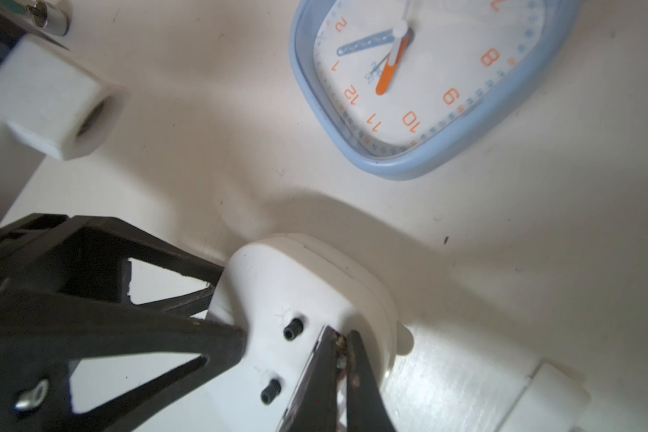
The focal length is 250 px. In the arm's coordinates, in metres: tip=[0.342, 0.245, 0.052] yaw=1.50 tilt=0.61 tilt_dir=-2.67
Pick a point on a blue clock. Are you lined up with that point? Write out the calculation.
Blue clock: at (415, 68)
Going straight down, the gripper lands at: (363, 312)
Offset right in the picture ≈ 0.029 m
Offset up in the picture ≈ 0.102 m
Picture right, in the arm's axes = (cos(yaw), sin(yaw)) = (cos(1.50), sin(1.50)) = (0.071, 0.997)
Picture up, in the arm's axes = (-sin(yaw), cos(yaw)) = (-0.997, 0.071)
Move = offset right * picture right + offset up * picture up = 0.029 * (0.071, 0.997) + 0.102 * (-0.997, 0.071) = (-0.100, 0.036) m
New position = tip + move = (0.342, 0.245) + (-0.100, 0.036) = (0.242, 0.281) m
Length of the move = sqrt((-0.100)^2 + 0.036^2) = 0.106 m
Lined up (within 0.02 m)? 0.106 >= 0.02, so no
